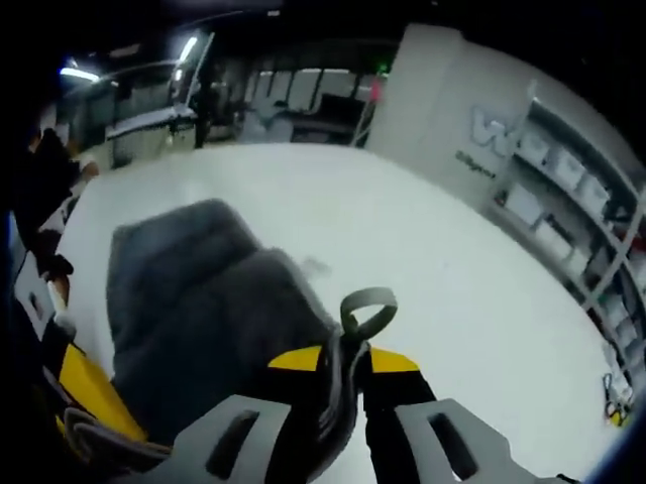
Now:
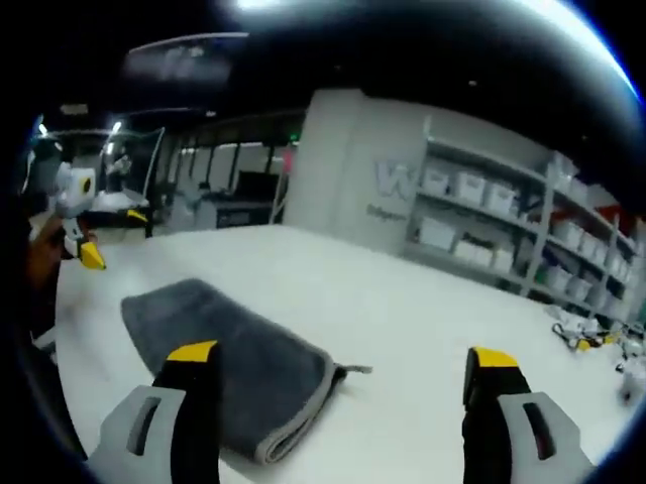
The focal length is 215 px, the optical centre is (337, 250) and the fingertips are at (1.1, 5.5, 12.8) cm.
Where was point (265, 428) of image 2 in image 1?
out of view
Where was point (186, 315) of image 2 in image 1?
[174, 254]
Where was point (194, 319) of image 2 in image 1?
[183, 260]
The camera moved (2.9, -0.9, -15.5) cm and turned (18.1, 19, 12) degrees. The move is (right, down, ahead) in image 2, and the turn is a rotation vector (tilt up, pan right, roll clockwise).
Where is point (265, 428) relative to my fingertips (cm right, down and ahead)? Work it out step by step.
In image 1: out of view, so can't triangulate
Depth ≈ 12.4 cm
Right of the camera ≈ -6.0 cm
Down from the camera ≈ 14.7 cm
From the fingertips = (right, down, depth) - fingertips = (-6.0, 14.7, 12.4) - (1.1, 5.5, 12.8) = (-7.1, 9.2, -0.4) cm
Would closing now pinch that exact spot? no
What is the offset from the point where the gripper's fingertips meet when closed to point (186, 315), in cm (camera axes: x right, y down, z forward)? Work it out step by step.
In image 1: (174, 254)
Lens distortion: significant, but it mostly cancels in the depth
With the camera's turn undone = (174, 254) rotated by (-18.1, -19, -12) degrees = (0, 410)
Parallax in x = 0 - 186 = -186 px
Pixels from centre = 0 - 337 = -337 px
Depth = (focal length * move right - pixels from centre * move ahead) / parallax = (215 * 2.9 - (-337) * (-15.5)) / (-186) = (623.5 - 5223.5) / (-186) = -4600 / (-186) = 24.7 cm
Right of the camera ≈ -22.1 cm
Down from the camera ≈ 9.4 cm
From the fingertips = (right, down, depth) - fingertips = (-22.1, 9.4, 24.7) - (1.1, 5.5, 12.8) = (-23.2, 3.9, 11.9) cm
Would closing now pinch that exact spot? no
